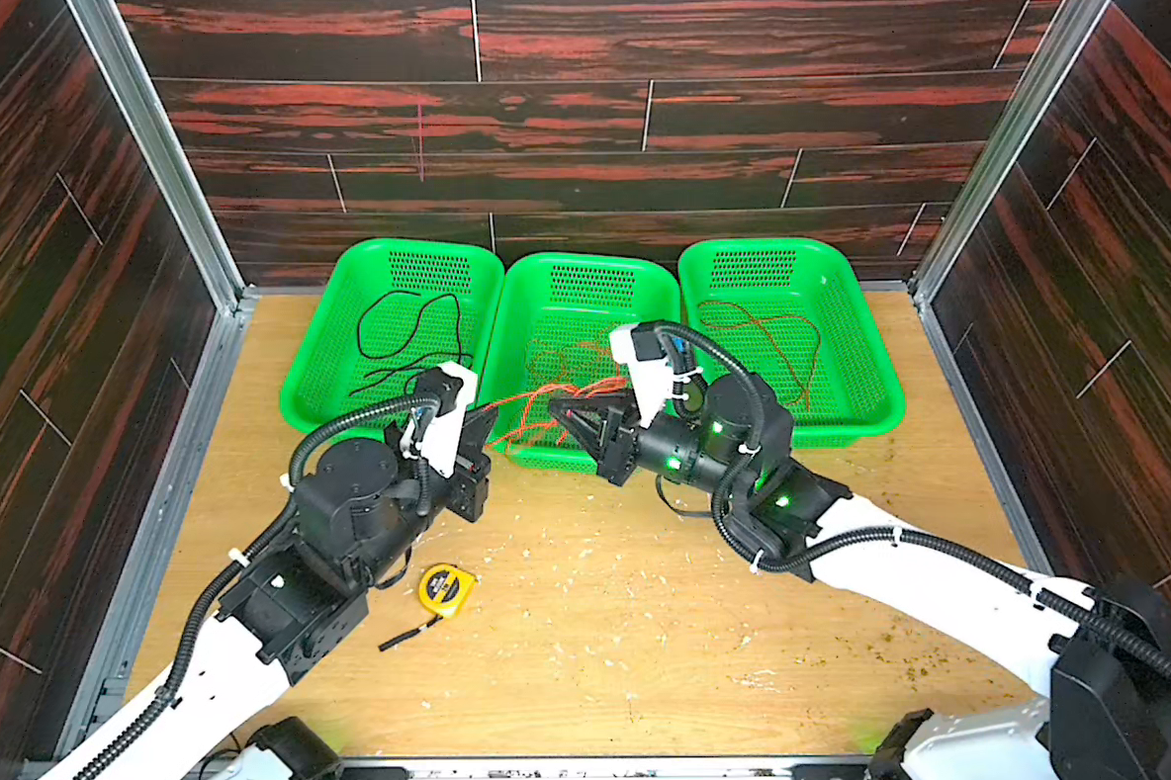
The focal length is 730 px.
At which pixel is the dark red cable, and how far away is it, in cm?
(806, 398), 106.6 cm
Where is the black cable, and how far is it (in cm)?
(459, 352), 113.4 cm
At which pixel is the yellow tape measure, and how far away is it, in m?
(445, 589), 0.885 m
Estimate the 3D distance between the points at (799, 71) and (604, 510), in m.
0.63
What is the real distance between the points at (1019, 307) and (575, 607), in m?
0.74
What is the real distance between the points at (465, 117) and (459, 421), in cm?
54.1
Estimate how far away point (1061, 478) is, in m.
0.94
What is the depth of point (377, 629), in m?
0.88
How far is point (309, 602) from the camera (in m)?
0.52
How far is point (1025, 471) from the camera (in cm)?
100.6
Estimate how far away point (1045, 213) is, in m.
0.96
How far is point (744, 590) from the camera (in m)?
0.91
